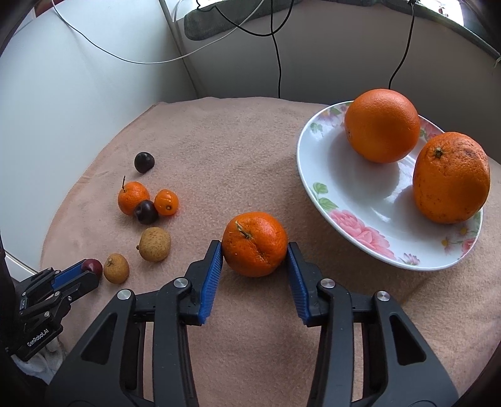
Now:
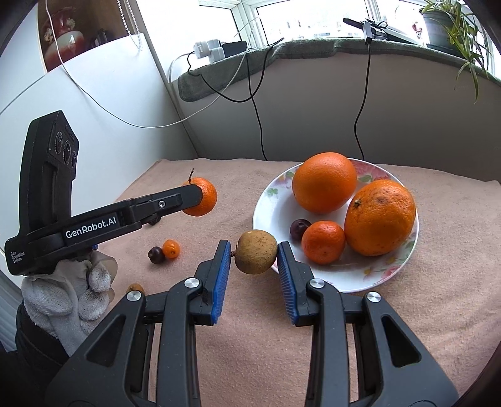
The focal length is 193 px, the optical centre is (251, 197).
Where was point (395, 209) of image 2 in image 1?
[483, 168]
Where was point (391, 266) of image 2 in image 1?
[466, 239]
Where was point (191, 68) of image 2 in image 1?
[201, 6]
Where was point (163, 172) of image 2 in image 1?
[160, 114]
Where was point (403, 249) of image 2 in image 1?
[471, 220]
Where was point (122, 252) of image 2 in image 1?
[103, 210]
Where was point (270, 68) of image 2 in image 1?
[299, 6]
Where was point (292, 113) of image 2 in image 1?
[319, 57]
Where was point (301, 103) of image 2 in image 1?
[330, 47]
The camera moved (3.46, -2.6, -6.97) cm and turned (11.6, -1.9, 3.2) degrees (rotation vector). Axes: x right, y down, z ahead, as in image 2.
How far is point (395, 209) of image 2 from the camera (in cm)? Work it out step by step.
Same point in image 1: (483, 168)
Lens distortion: too large to triangulate
Estimated depth ≈ 11.7 cm
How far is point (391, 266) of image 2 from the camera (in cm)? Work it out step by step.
Same point in image 1: (466, 239)
Lens distortion: too large to triangulate
Estimated depth ≈ 12.3 cm
